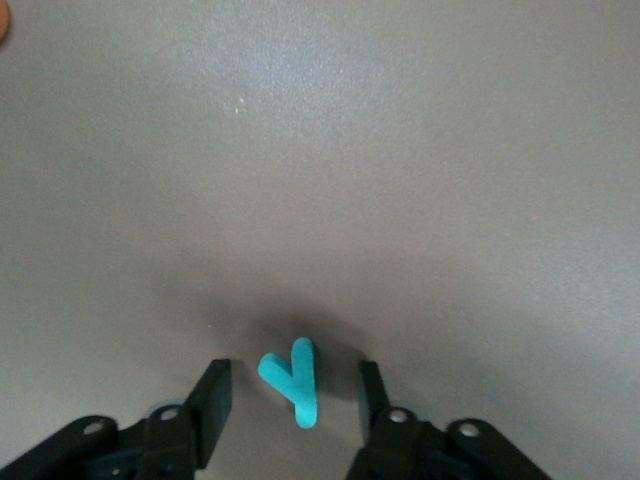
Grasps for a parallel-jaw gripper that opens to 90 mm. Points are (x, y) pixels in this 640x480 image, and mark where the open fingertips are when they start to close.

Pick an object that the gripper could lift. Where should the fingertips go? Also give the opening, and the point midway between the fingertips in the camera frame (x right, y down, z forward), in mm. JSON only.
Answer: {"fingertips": [[241, 373], [336, 380]], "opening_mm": 39, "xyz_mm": [-14, 55, 158]}

